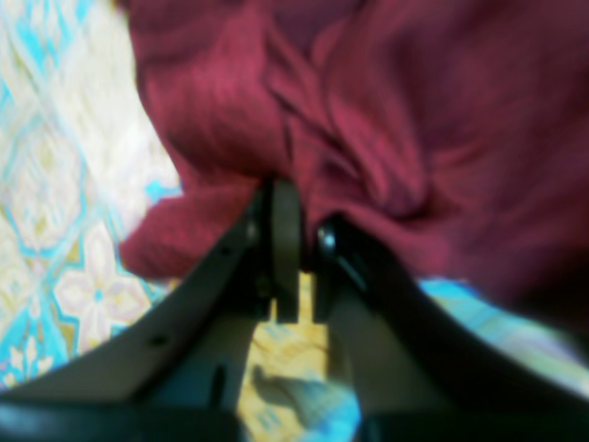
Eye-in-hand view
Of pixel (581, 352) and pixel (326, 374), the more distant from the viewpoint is pixel (326, 374).
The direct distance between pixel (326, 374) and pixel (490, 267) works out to 7.4 cm.
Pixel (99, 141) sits 19.2 cm from the camera.
